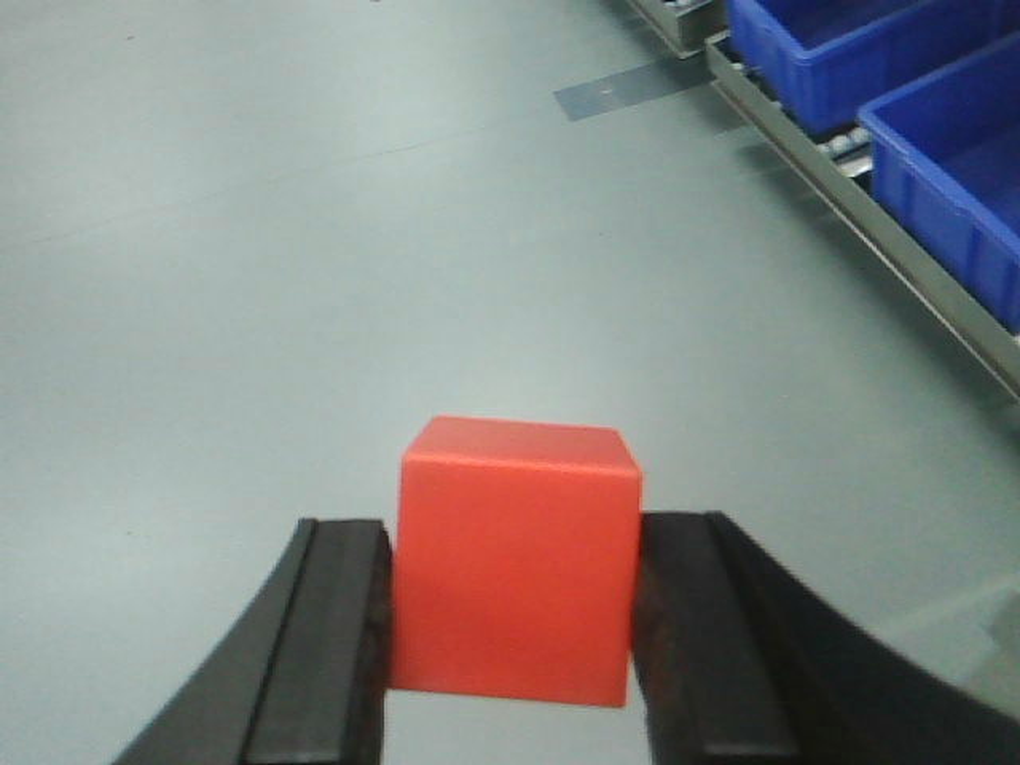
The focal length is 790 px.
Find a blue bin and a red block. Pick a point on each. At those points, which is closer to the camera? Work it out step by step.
Blue bin: at (947, 128), depth ≈ 138.7 cm
Red block: at (515, 564), depth ≈ 10.2 cm
Comparison: 10.2 < 138.7
Closer to the camera: red block
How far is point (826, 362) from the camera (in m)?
1.225
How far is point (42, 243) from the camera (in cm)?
214.5
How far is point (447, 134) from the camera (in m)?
1.728
